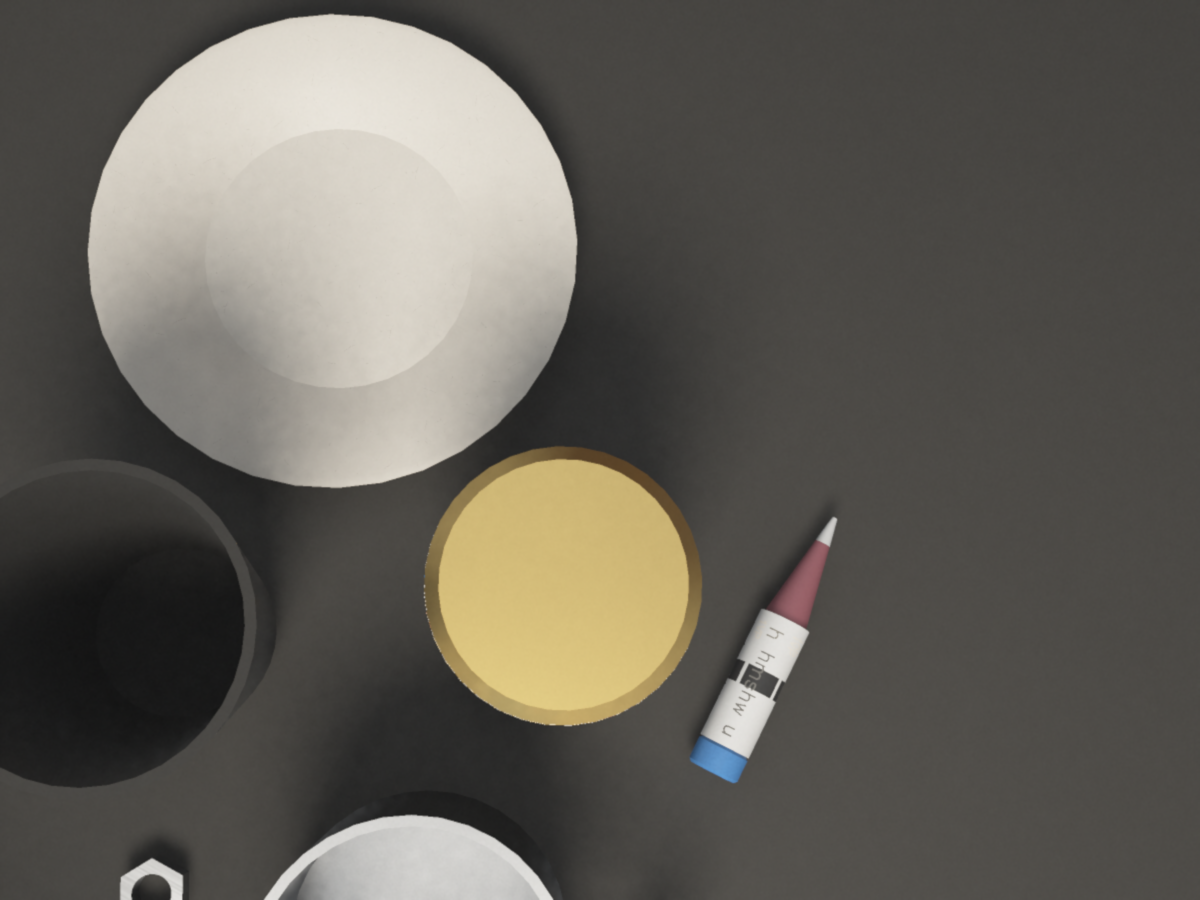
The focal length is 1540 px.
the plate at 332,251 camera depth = 21 inches
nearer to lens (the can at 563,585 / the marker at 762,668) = the can
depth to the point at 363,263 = 21 inches
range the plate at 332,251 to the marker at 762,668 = 8 inches
